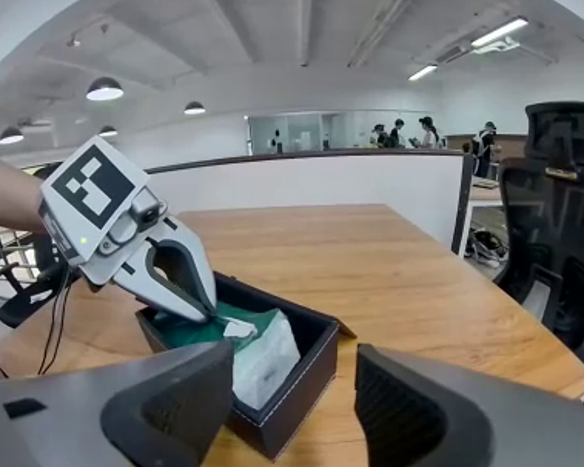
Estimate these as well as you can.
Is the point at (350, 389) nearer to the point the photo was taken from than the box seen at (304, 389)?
no
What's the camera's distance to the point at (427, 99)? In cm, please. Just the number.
524.0
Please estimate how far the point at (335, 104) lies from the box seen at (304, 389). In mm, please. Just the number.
6375
